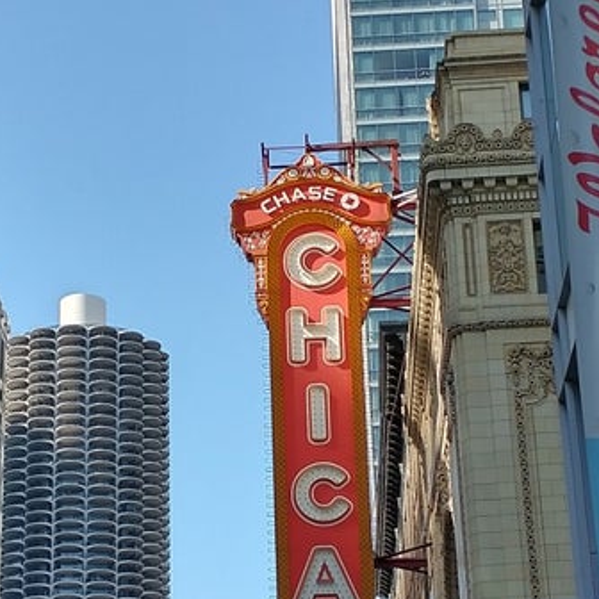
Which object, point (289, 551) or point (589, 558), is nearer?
point (589, 558)

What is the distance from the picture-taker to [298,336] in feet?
147

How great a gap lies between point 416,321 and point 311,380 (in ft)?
11.9

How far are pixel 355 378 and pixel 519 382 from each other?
748 centimetres

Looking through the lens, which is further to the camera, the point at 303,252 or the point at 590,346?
the point at 303,252

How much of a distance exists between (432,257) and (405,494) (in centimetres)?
2528

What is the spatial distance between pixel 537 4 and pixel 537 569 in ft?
53.1

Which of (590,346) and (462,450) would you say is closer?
(590,346)

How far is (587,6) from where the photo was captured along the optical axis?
1681 centimetres

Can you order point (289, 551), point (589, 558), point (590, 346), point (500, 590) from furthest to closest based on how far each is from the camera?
point (289, 551), point (500, 590), point (589, 558), point (590, 346)

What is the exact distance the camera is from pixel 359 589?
41.5 m

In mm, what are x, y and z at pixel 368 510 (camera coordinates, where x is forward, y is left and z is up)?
(42648, -1670, -5135)

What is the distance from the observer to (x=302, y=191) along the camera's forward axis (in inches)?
1867

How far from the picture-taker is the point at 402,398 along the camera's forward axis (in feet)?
184

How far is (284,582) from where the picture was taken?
137 feet

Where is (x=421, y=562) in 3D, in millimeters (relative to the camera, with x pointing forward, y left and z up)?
(48768, -3393, -7305)

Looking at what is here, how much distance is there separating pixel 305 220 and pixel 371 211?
1775mm

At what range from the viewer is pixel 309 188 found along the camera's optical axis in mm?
47521

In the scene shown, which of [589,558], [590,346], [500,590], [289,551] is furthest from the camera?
[289,551]

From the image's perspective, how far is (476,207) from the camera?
38877 mm

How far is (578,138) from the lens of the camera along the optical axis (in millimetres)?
16435

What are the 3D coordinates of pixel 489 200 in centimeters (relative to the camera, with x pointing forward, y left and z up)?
(3880, -415, 216)

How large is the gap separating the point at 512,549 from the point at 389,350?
20.2 metres
